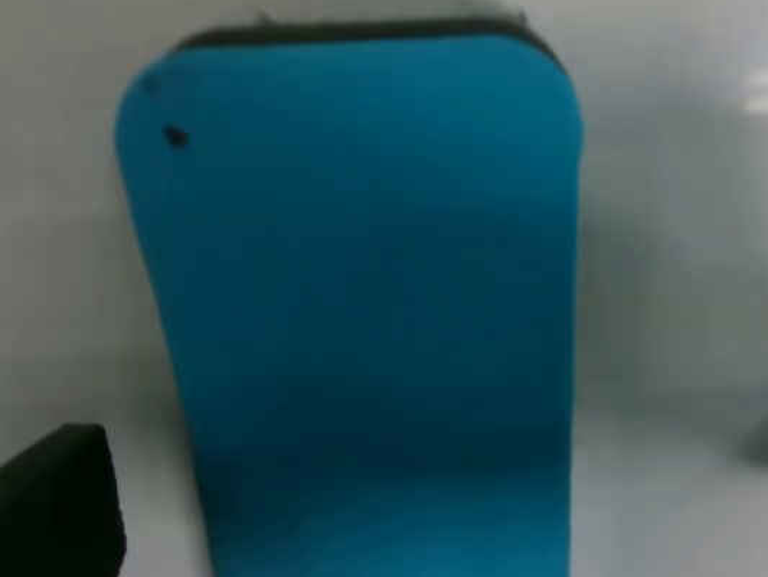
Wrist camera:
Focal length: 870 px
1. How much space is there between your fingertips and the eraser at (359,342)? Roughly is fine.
3 centimetres
